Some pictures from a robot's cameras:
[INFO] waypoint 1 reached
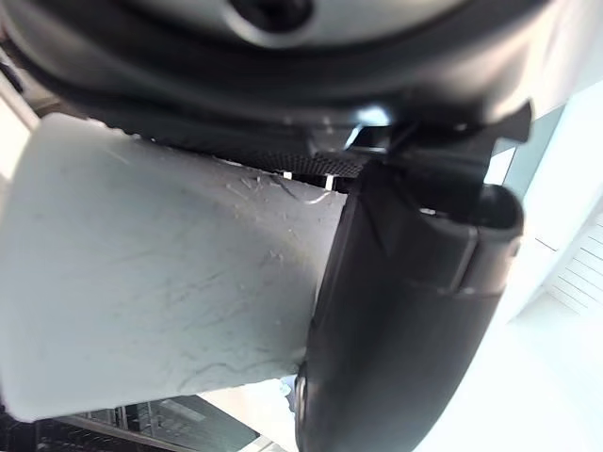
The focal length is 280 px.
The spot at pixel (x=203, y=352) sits 7.5 centimetres from the camera.
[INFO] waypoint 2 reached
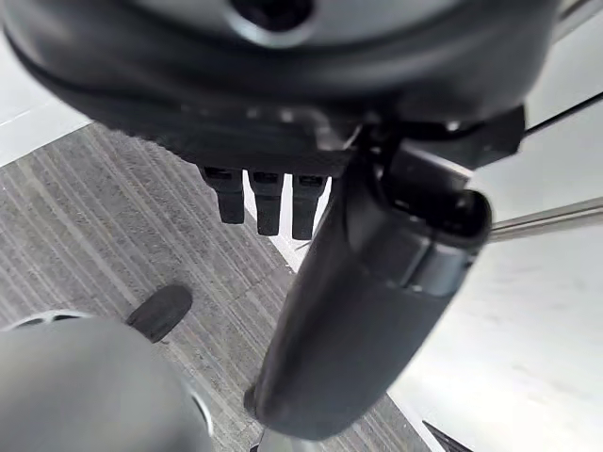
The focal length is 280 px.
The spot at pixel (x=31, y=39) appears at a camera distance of 3.9 centimetres.
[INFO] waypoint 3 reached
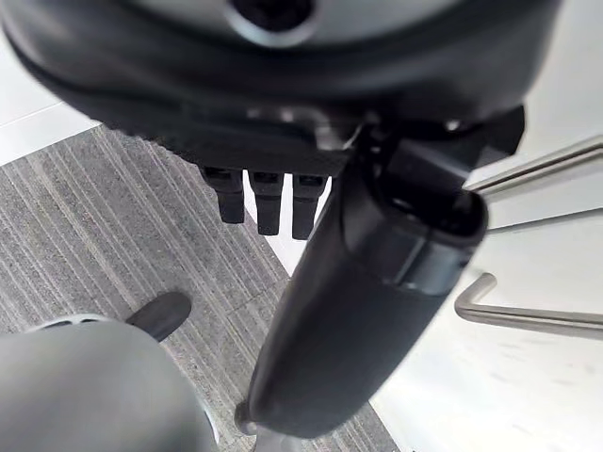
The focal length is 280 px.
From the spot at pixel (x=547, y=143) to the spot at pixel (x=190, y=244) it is 59.6 centimetres.
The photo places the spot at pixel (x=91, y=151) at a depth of 55.6 centimetres.
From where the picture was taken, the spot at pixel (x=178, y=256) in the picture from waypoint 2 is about 57.8 centimetres away.
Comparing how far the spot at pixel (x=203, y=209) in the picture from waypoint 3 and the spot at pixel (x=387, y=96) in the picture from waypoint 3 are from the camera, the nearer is the spot at pixel (x=387, y=96) in the picture from waypoint 3.
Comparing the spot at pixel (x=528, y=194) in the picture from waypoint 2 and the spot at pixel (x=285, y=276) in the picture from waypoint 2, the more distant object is the spot at pixel (x=285, y=276) in the picture from waypoint 2.
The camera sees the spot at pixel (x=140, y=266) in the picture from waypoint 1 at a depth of 7.0 centimetres.
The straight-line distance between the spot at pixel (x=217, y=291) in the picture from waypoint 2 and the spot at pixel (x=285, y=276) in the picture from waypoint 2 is 14.4 centimetres.
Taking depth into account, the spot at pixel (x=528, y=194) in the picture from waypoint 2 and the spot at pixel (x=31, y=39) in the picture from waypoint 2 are 17.6 centimetres apart.
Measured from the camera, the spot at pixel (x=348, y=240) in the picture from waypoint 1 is 6.0 centimetres away.
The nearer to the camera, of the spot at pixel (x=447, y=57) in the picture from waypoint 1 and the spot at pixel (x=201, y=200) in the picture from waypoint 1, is the spot at pixel (x=447, y=57) in the picture from waypoint 1.
